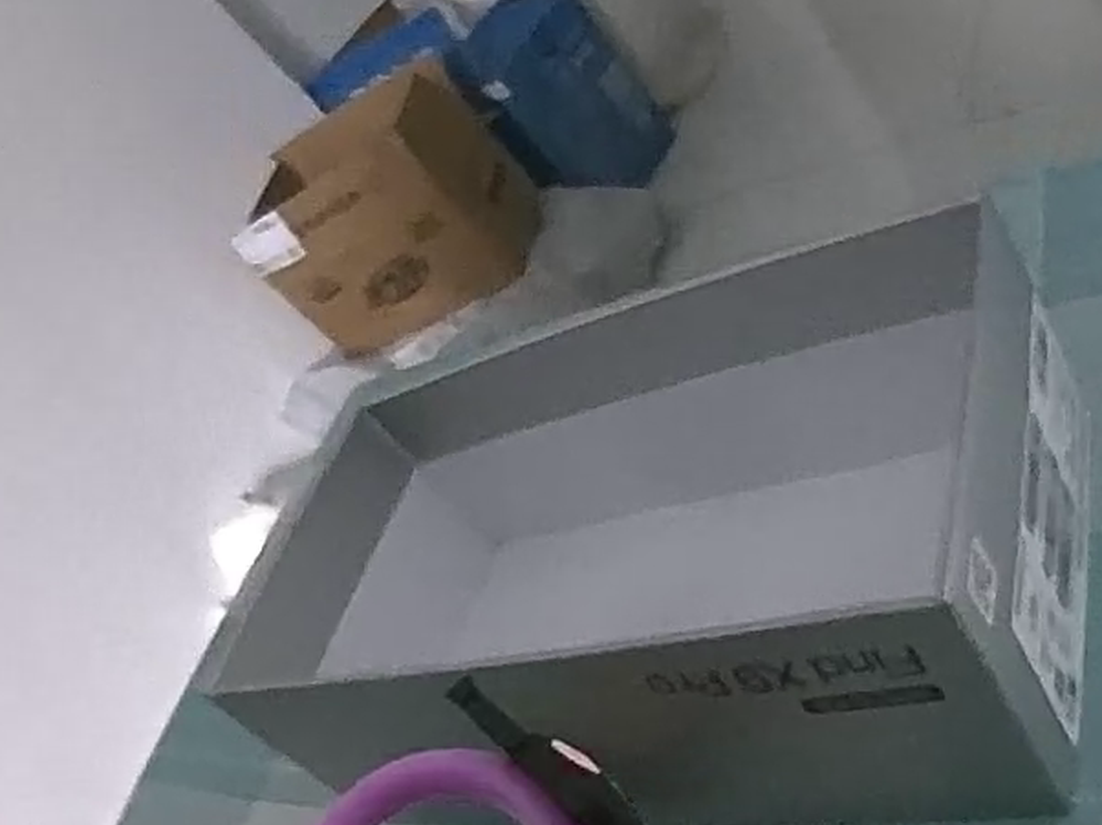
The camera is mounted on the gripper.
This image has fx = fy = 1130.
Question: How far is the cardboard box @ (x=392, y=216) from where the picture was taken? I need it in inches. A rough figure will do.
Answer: Around 44 in.

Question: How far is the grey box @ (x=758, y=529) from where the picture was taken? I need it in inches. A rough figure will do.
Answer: Around 11 in.

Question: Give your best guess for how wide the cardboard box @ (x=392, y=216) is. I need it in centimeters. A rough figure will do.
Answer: I'd put it at 29 cm.

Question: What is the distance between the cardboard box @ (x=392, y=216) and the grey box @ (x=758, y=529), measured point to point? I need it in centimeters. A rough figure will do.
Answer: About 97 cm apart.

